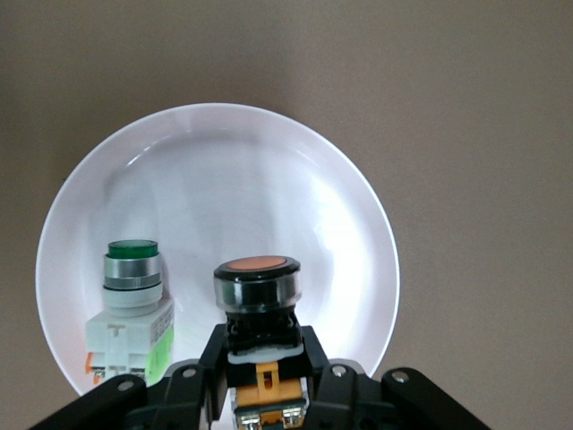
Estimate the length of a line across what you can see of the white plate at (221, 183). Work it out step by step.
Physical span ≈ 17.8 cm
Opposite edges: (37, 256), (391, 232)
Span in the image = √((391 - 37)² + (256 - 232)²) = 355 px
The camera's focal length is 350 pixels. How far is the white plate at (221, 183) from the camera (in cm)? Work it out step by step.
Distance = focal length × physical span / span in the image = 350 × 17.8 / 355 = 17.5 cm
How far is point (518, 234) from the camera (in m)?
0.197
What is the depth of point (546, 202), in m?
0.196
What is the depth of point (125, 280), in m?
0.162
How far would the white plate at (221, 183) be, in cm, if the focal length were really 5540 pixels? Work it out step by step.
Distance = focal length × physical span / span in the image = 5540 × 17.8 / 355 = 277.8 cm
